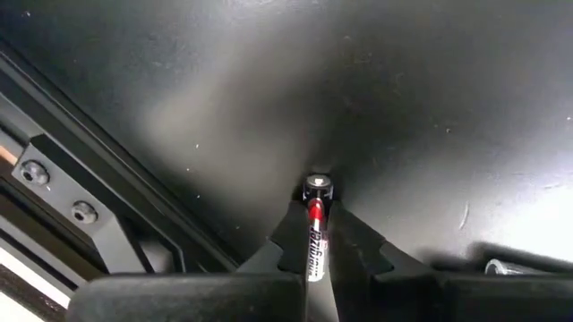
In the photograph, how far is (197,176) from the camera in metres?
0.12

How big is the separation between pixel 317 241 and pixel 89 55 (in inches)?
4.09

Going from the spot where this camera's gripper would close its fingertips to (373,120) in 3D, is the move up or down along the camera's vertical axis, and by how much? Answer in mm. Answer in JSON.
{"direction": "up", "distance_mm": 33}

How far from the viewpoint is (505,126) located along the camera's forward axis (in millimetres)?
82

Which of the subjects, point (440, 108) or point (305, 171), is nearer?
point (440, 108)

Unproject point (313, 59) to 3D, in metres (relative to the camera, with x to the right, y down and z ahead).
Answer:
(0.007, -0.031, 0.086)

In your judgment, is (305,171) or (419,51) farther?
(305,171)

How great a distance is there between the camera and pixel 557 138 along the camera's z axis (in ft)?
0.26

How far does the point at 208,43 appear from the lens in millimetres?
90

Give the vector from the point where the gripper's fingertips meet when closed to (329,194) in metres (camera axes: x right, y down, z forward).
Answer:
(0.004, -0.008, -0.008)

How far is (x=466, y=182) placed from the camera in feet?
0.30

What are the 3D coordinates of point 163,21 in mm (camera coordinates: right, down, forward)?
(-40, -45, 91)

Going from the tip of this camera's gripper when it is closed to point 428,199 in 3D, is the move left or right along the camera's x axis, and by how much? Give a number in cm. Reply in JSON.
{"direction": "right", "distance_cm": 3.7}

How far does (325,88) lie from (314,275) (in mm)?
66

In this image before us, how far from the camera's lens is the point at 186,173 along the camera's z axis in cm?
11.7

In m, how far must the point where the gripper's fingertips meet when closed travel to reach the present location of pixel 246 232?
0.03

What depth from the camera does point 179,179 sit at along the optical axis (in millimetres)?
119

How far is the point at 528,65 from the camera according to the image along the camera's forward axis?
0.07m

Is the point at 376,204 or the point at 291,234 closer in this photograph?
the point at 291,234

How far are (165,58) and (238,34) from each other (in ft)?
0.09

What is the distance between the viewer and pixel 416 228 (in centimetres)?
10.3

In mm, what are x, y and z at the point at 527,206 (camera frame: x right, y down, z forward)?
(75, 13, 90)

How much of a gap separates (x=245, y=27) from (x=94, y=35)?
5.6 cm

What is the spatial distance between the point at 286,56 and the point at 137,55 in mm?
52

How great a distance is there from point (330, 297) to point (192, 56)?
11.0 cm
